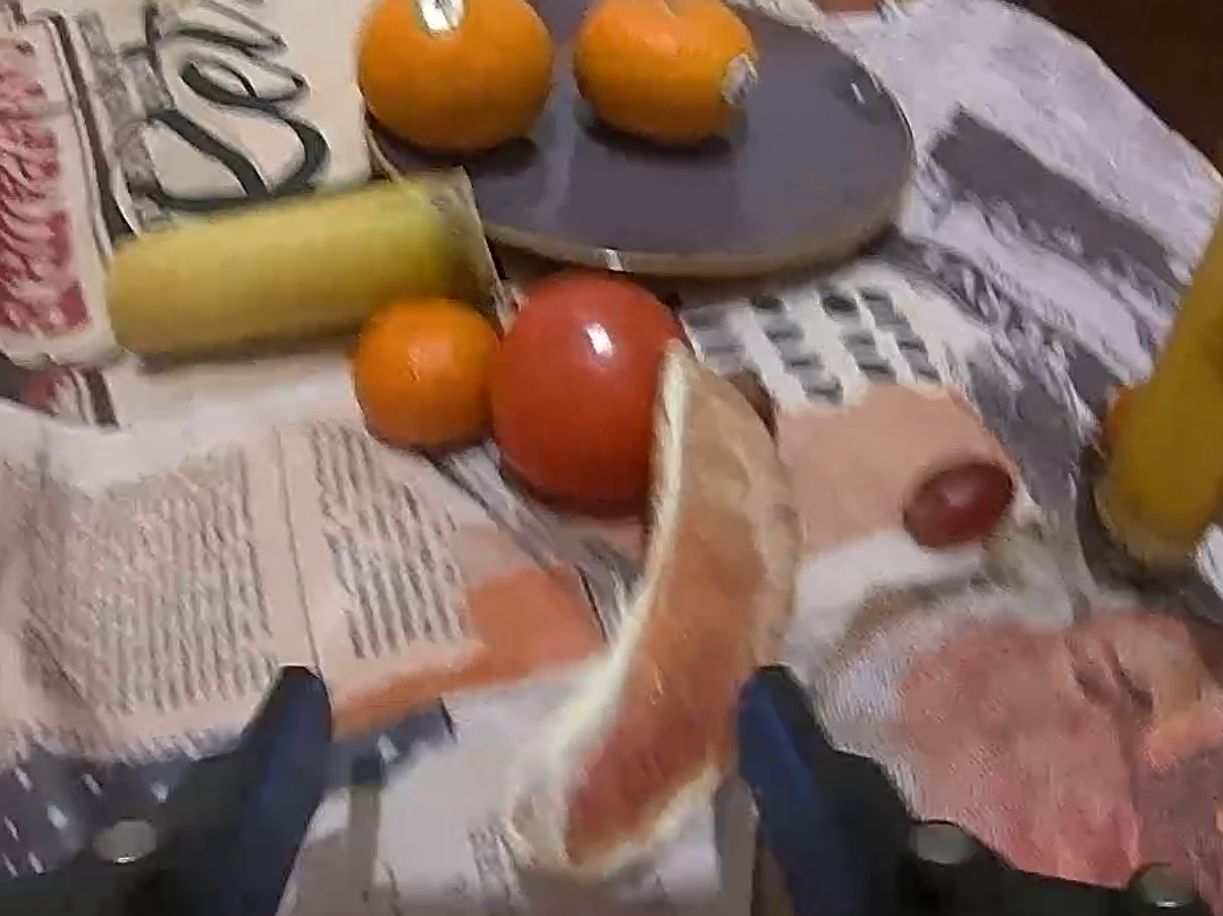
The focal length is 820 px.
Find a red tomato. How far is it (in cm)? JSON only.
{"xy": [577, 370], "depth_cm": 16.7}
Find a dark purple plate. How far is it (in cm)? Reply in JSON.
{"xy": [812, 173], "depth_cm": 25.9}
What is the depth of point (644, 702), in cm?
12.2
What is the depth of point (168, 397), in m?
0.215
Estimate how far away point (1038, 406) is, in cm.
20.9
